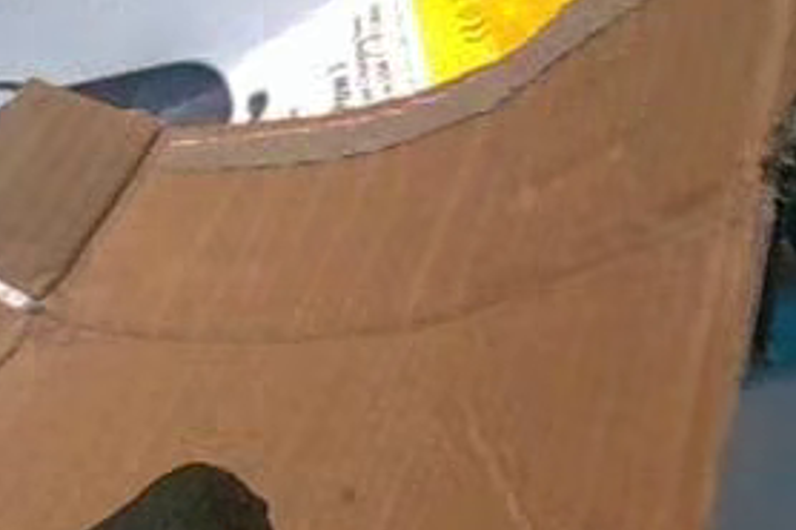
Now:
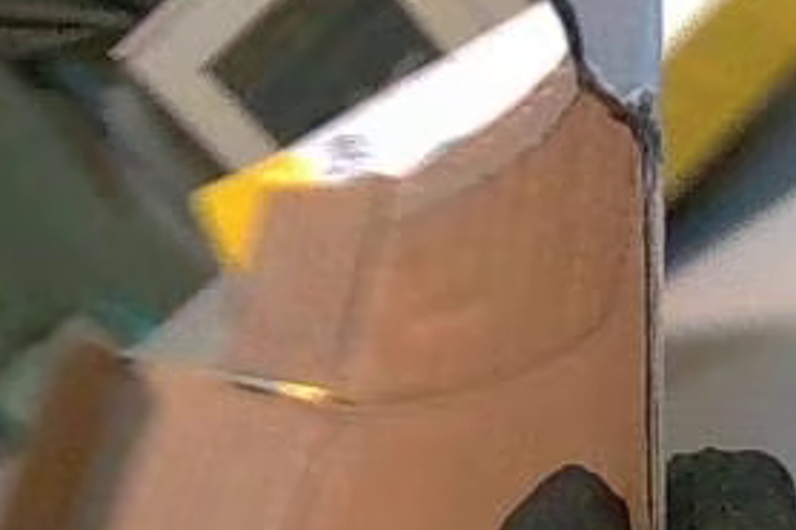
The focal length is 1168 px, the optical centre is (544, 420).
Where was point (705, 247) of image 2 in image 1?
hidden
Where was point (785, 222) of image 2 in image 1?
hidden
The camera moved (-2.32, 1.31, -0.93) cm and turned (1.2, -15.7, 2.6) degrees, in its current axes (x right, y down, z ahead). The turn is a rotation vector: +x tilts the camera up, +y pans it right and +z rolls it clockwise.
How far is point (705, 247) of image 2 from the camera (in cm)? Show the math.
Match in image 1: hidden, so can't triangulate
Depth by eye ≈ 25.5 cm
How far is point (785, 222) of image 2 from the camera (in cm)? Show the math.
Match in image 1: hidden, so can't triangulate
Depth by eye ≈ 23.8 cm
